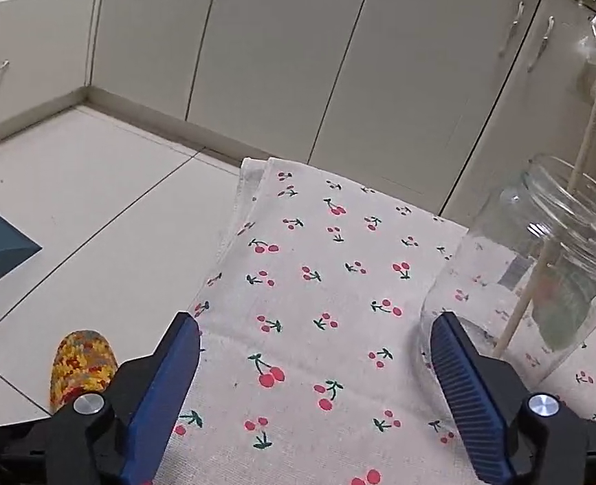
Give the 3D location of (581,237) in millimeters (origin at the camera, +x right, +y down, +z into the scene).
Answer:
(115, 0, 145)

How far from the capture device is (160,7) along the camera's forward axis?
0.974 m

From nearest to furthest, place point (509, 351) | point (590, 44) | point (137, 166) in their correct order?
point (509, 351), point (590, 44), point (137, 166)

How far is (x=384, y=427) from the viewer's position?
18.1 centimetres

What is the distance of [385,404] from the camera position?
192 millimetres

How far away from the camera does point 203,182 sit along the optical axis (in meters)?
1.070

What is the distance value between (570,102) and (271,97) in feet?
2.431

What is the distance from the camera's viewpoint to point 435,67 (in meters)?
0.863

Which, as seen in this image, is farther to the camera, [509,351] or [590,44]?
[590,44]

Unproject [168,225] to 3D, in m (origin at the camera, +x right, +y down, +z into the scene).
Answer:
(-0.289, -0.036, 0.913)

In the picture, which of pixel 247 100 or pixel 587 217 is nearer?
pixel 587 217

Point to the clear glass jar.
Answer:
[542, 259]

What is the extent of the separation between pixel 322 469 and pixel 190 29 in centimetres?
109.5

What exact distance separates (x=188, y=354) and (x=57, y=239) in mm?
813

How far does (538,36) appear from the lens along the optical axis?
749mm

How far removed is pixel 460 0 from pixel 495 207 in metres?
0.823

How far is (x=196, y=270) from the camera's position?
83.9 cm

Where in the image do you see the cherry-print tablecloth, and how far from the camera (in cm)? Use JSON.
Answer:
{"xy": [315, 382], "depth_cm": 19.1}

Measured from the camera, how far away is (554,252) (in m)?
0.152
